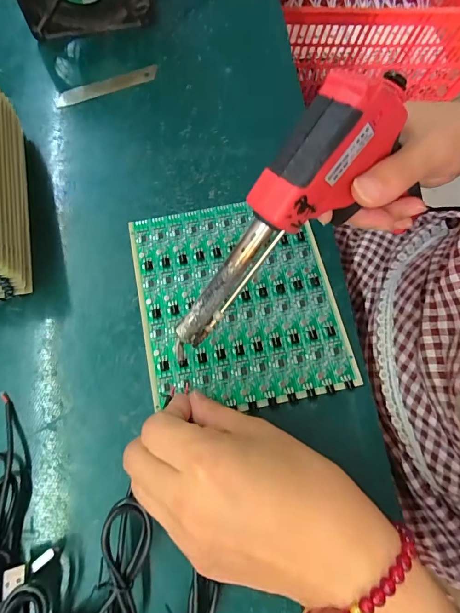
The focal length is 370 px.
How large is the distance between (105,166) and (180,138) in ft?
0.23

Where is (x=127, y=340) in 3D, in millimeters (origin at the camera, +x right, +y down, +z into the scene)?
(-75, 23, 266)

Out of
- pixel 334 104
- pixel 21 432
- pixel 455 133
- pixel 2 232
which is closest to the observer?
pixel 334 104

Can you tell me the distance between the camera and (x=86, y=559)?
23.8 centimetres

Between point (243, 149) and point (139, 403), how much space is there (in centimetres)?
22.3

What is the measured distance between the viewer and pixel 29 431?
24.8 cm

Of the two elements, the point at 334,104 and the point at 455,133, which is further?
the point at 455,133

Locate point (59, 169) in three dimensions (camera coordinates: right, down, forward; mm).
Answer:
(-147, -118, 291)

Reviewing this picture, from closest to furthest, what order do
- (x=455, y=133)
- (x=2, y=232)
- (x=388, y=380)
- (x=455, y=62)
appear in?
(x=455, y=133) → (x=2, y=232) → (x=388, y=380) → (x=455, y=62)

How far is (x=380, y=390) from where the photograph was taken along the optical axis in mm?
349

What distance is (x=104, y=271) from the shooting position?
0.905 feet

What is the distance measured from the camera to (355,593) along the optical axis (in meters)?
0.18

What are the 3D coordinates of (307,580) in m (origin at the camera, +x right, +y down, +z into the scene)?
(0.033, 0.119, 0.186)

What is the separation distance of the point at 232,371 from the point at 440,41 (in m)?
1.10

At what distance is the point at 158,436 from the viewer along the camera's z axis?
20.0cm

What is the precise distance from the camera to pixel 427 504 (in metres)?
0.34

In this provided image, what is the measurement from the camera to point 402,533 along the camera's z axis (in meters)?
0.20

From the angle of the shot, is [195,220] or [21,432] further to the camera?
[195,220]

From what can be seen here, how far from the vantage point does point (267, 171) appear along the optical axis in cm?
18.7

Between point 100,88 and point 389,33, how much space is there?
0.89m

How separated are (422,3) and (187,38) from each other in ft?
4.32

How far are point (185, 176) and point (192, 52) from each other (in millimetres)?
141

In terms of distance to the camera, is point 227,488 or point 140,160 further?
point 140,160
